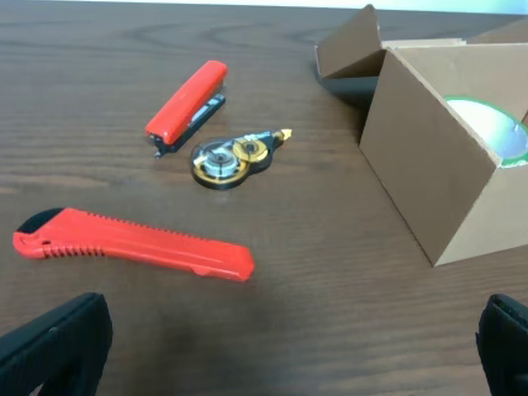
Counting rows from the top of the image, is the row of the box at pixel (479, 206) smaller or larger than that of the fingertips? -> The row number is smaller for the box at pixel (479, 206).
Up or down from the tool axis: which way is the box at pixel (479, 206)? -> Shift down.
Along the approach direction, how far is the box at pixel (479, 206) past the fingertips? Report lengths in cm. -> Estimated 13.6 centimetres.
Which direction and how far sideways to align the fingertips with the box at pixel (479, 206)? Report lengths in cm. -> I'd say 11.3 centimetres right.
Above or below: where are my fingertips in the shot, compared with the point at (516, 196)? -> The fingertips appear below the point at (516, 196) in the shot.
